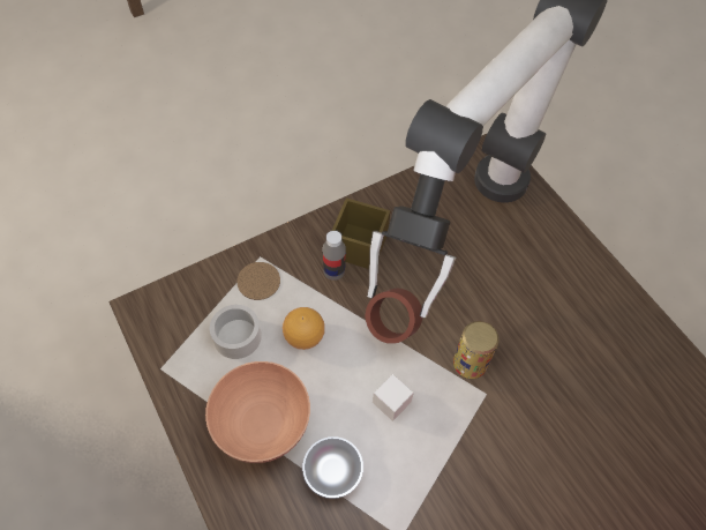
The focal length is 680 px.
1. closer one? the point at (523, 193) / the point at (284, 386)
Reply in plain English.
Checking the point at (523, 193) against the point at (284, 386), the one with less depth is the point at (284, 386).
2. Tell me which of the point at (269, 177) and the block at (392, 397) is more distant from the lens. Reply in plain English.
For the point at (269, 177) versus the block at (392, 397), the deeper object is the point at (269, 177).
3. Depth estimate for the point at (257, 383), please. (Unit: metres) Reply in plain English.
The depth at the point at (257, 383) is 1.26 meters.
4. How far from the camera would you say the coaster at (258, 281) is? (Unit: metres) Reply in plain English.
As far as I can tell, the coaster at (258, 281) is 1.40 meters from the camera.
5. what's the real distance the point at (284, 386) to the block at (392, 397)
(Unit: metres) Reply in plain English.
Measured point to point, the point at (284, 386) and the block at (392, 397) are 0.20 meters apart.
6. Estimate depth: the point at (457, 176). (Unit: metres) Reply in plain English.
The depth of the point at (457, 176) is 1.57 meters.
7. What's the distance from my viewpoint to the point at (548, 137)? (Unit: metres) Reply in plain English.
Seen from the camera, the point at (548, 137) lies at a depth of 2.48 meters.
